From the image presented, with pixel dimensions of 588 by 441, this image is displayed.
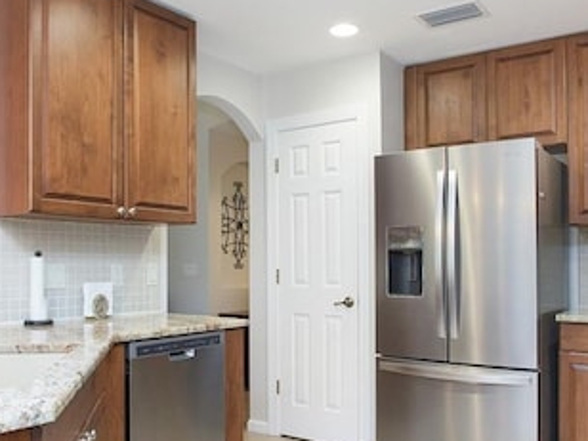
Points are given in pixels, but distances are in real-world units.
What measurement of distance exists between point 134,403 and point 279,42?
214 centimetres

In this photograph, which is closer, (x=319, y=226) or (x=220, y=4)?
(x=220, y=4)

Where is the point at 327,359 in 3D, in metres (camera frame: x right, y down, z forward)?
(0.20, 0.86, 3.79)

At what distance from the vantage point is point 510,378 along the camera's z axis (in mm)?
3007

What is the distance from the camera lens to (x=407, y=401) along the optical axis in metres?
3.29

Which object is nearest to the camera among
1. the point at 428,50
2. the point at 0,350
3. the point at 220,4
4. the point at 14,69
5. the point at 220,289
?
the point at 0,350

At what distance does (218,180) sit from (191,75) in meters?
2.95

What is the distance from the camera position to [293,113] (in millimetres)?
4029

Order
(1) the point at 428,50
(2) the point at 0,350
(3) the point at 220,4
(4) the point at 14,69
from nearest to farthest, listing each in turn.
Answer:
(2) the point at 0,350
(4) the point at 14,69
(3) the point at 220,4
(1) the point at 428,50

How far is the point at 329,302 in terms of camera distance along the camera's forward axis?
3801 mm

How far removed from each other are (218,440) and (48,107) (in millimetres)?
1614

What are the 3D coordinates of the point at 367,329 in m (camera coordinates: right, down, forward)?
(0.43, 0.64, 3.65)

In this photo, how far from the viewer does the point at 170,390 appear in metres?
2.54

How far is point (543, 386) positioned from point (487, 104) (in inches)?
63.7

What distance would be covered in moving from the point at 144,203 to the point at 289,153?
4.46 ft

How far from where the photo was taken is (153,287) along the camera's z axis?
3345mm

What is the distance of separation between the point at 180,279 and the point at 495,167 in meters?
3.64

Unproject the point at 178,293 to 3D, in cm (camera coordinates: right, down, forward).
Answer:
(-113, 71, 599)

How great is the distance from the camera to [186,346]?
2623 millimetres

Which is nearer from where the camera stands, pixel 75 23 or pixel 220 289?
pixel 75 23

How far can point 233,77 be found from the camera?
12.9 ft

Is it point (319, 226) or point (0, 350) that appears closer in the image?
point (0, 350)

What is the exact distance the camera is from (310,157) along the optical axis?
3.94m
